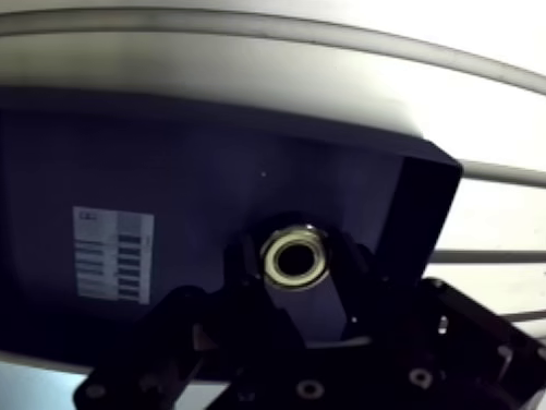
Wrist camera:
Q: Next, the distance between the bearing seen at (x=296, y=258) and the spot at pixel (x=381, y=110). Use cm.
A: About 7.4 centimetres.
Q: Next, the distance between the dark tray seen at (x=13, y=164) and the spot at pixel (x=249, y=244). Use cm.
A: About 10.6 centimetres.
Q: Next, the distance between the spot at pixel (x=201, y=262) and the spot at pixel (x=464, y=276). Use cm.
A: About 14.9 centimetres.
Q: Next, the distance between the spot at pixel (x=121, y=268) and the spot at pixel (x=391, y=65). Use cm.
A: About 14.9 centimetres.
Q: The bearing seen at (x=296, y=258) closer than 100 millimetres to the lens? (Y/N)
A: N.
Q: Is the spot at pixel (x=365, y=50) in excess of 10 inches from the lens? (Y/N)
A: N.
